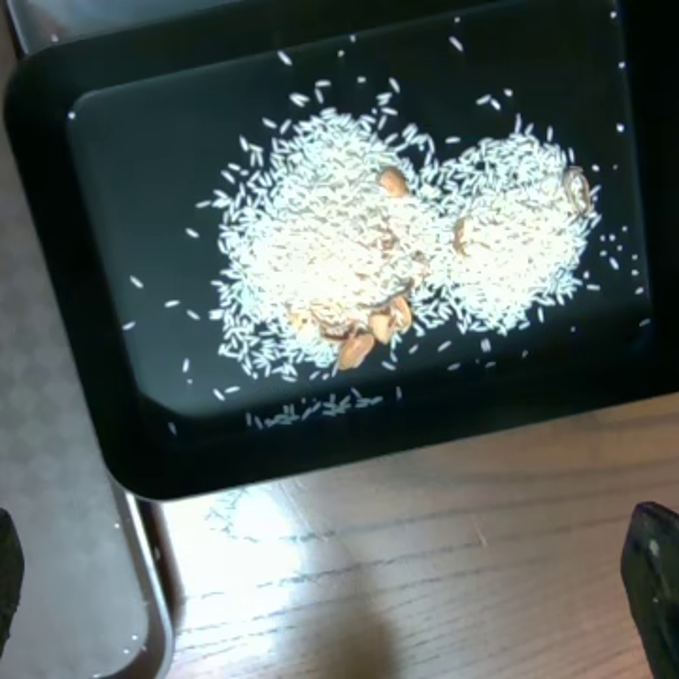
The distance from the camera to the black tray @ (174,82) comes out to 10.5 inches.
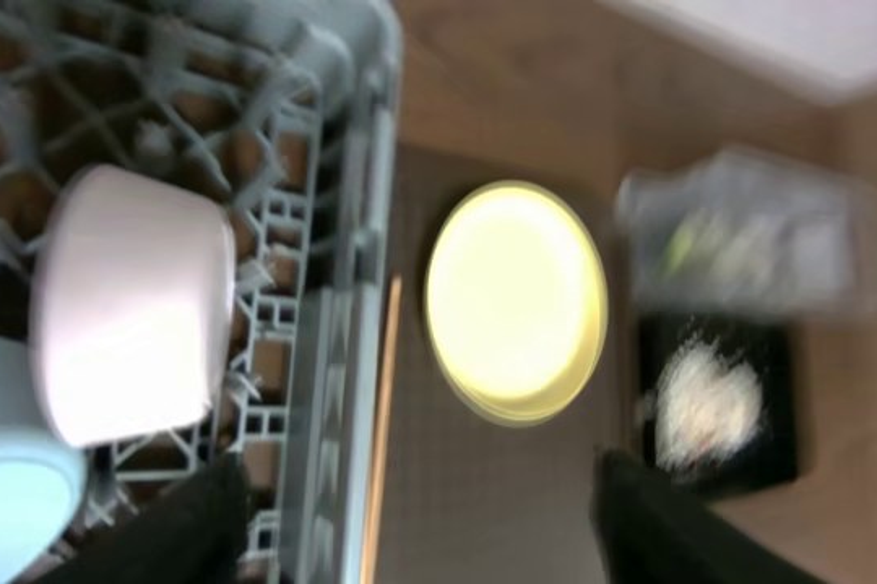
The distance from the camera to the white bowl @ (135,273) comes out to 7.9 inches.
